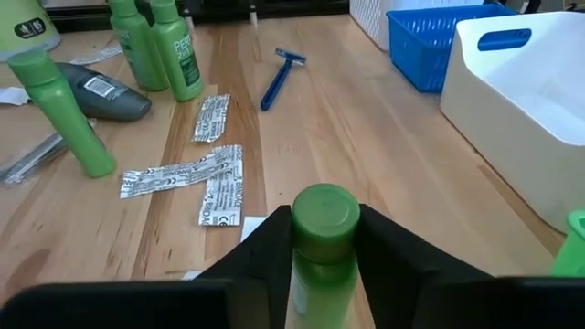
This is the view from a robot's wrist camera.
What's the depth to pixel (454, 117) (centimeters)? A rough figure will do. Use a full sentence.
=> From the lens, pixel (454, 117) is about 29 cm away.
Judging from the image, how far is pixel (530, 209) from pixel (420, 193) (centimeters)? A rough figure will do. Use a full sentence.
=> The segment joining pixel (530, 209) and pixel (420, 193) has a length of 8 cm.
Next: pixel (420, 100) or pixel (530, 209), which is closer to the camera? Use a full sentence.
=> Between pixel (420, 100) and pixel (530, 209), the one that comes first in depth is pixel (530, 209).
Which of pixel (420, 193) and pixel (221, 263) is at the front, depth-wise? Use a full sentence.
=> Weighing pixel (420, 193) against pixel (221, 263) for camera distance, the nearer is pixel (221, 263).
How much more distant from the viewpoint is pixel (462, 202) than pixel (392, 246) (centimeters)? A rough figure will do. Use a full sentence.
=> Relative to pixel (392, 246), pixel (462, 202) is further back by 15 cm.
